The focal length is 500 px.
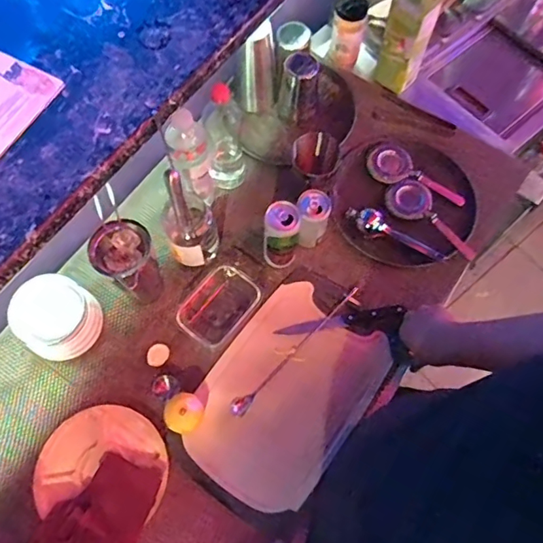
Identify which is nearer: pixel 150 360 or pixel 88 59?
pixel 88 59

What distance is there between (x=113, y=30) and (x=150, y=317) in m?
0.460

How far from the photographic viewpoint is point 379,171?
975mm

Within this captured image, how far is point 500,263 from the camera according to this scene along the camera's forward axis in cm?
186.5

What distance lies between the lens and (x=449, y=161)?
1017 mm

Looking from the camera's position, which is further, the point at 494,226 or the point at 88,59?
the point at 494,226

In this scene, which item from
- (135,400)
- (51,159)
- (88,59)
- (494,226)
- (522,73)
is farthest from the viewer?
(522,73)

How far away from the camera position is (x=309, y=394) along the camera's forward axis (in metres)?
0.828

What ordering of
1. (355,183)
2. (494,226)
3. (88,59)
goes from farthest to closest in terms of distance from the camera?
1. (494,226)
2. (355,183)
3. (88,59)

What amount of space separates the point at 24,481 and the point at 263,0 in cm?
83.8

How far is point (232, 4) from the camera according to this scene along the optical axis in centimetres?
77.9

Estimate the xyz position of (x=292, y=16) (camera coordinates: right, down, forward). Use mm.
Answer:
(48, -593, 1150)

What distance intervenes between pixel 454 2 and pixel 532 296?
112.1 centimetres

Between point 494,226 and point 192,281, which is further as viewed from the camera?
point 494,226

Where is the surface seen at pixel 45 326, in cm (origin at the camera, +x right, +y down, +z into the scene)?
(-35.5, 8.7, 77.9)

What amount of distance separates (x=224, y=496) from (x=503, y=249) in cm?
154.2

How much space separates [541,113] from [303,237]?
66.7 cm

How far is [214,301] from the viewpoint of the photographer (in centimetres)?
87.5

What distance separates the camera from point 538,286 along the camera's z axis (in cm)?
186.2

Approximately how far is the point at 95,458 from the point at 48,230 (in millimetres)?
371

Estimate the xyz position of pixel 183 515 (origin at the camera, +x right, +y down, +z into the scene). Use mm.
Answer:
(-132, 367, 745)

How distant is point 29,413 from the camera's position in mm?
817

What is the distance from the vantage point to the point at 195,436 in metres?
0.787
